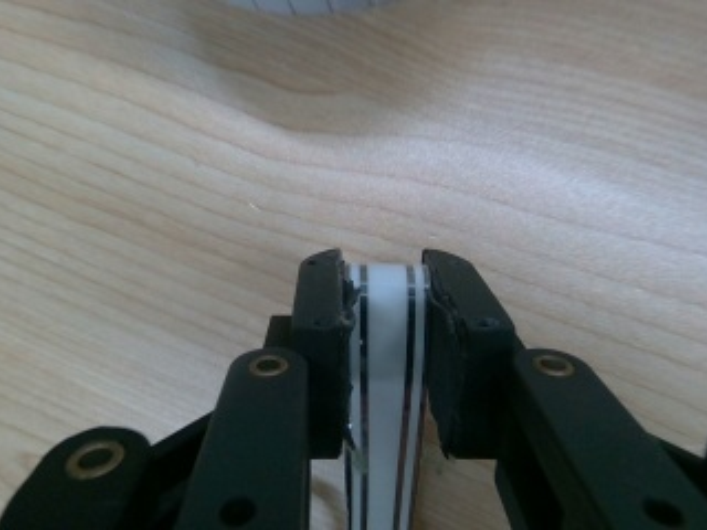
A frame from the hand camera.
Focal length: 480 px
How far back from the lens is pixel (681, 56)? Give it in inches.
4.4 in
Distance of pixel (12, 126) from the lens? Give it in inches.
5.4 in
I want to know how far pixel (440, 255) is from the camera. Give it in inches.
4.5 in
Tell me if pixel (473, 184) is nearer to the camera than 3 in. (yes/no)
No
distance camera pixel (281, 118)
Give it in inches.
5.0 in
